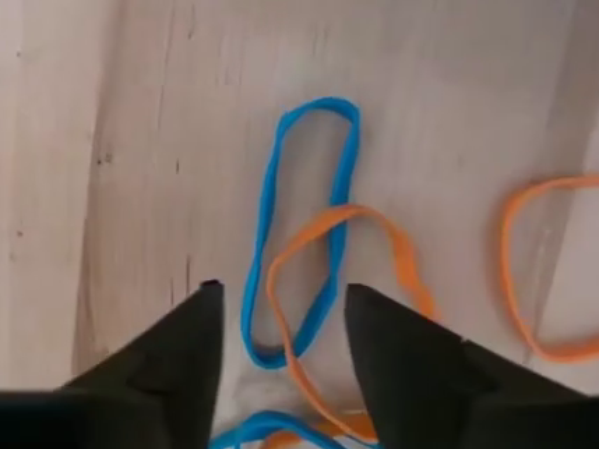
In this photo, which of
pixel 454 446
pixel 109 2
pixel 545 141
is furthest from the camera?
pixel 545 141

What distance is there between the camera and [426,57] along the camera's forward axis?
0.416 ft

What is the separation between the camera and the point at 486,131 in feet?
0.433

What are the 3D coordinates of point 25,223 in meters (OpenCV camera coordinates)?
(-0.077, 0.000, 0.119)

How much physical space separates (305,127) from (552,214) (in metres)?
0.076

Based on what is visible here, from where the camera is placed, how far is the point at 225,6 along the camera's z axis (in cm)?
11.8

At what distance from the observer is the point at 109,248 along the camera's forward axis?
12.3 cm

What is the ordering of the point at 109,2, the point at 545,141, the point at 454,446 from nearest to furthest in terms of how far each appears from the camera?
the point at 454,446, the point at 109,2, the point at 545,141

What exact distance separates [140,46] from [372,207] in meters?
0.077

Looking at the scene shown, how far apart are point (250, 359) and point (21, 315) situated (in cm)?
6.8

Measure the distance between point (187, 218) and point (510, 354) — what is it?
0.343ft

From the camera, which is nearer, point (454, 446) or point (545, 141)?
point (454, 446)

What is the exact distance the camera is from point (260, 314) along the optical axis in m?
0.131

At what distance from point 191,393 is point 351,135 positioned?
82 millimetres

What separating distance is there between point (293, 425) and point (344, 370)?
2.3cm

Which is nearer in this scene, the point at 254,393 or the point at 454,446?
the point at 454,446

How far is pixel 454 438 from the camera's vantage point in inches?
2.52

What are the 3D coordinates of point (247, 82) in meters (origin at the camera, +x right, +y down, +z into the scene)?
(-0.014, -0.038, 0.121)

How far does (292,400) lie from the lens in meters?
0.137

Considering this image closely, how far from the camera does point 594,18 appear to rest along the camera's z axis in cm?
13.1

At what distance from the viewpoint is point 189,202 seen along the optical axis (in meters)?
0.124

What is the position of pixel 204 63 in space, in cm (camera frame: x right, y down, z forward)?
(-2.6, -4.3, 11.9)
